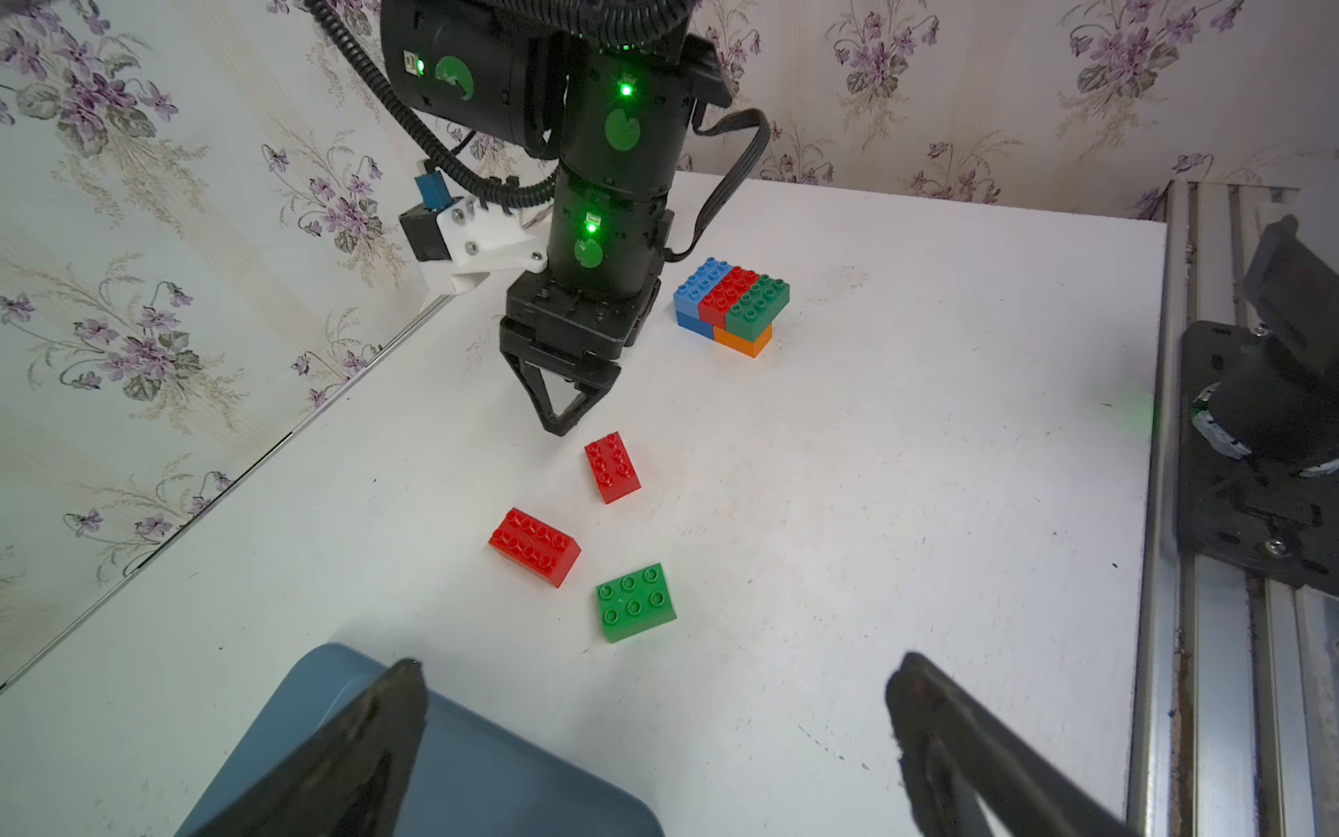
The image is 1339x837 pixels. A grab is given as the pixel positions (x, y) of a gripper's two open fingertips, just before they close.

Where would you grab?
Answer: [[515, 582], [557, 519]]

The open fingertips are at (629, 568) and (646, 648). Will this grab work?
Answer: Yes

